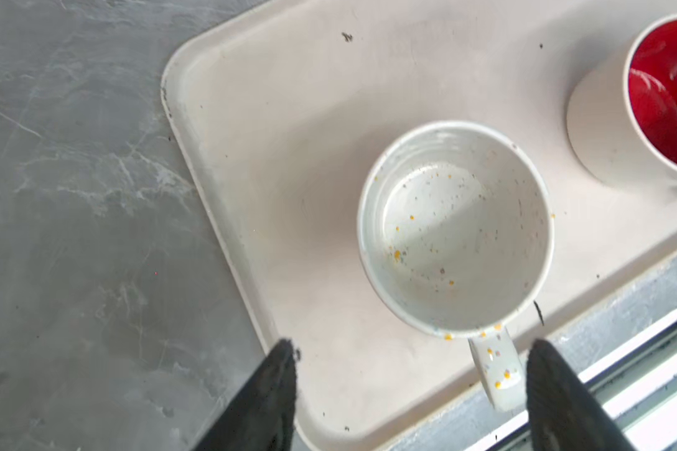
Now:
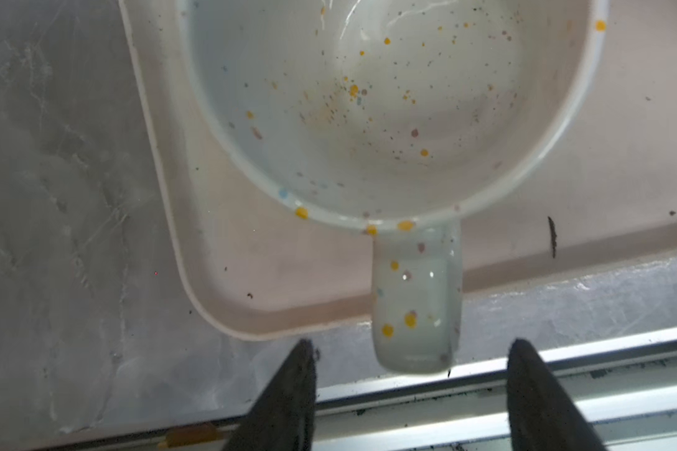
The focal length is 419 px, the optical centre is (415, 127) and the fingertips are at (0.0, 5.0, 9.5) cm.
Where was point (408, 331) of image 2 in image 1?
[506, 382]
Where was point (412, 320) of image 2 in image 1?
[507, 374]
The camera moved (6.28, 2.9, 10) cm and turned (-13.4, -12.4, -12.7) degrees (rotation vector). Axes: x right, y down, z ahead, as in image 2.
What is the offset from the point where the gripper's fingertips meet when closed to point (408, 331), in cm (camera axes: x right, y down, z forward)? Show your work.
Same point in image 1: (506, 382)
Lens distortion: small
With the camera's turn undone = (506, 382) rotated by (13.4, 12.4, 12.7) degrees = (544, 295)
Shift in x = 544 - 408 = 136 px
Pixels from centre = 544 - 415 = 129 px
Depth = (focal length * move right - pixels from centre * move ahead) / shift = (419 * 6.28 - 129 * 10) / 136 = (2631.32 - 1290) / 136 = 1341.32 / 136 = 9.9 cm
Right of the camera ≈ -0.2 cm
Down from the camera ≈ 4.5 cm
Offset = (right, down, depth) - fingertips = (-0.2, 4.5, 9.9) - (0.0, 5.0, 9.5) = (-0.2, -0.5, 0.4) cm
Between the fingers? maybe
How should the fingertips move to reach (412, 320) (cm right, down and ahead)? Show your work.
Same point in image 1: (507, 374)
Lens distortion: small
With the camera's turn undone = (507, 374) rotated by (13.4, 12.4, 12.7) degrees = (547, 289)
Shift in x = 547 - 412 = 135 px
Pixels from centre = 547 - 415 = 132 px
Depth = (focal length * move right - pixels from centre * move ahead) / shift = (419 * 6.28 - 132 * 10) / 135 = (2631.32 - 1320) / 135 = 1311.32 / 135 = 9.7 cm
Right of the camera ≈ -0.1 cm
Down from the camera ≈ 4.2 cm
Offset = (right, down, depth) - fingertips = (-0.1, 4.2, 9.7) - (0.0, 5.0, 9.5) = (-0.1, -0.8, 0.2) cm
Between the fingers? maybe
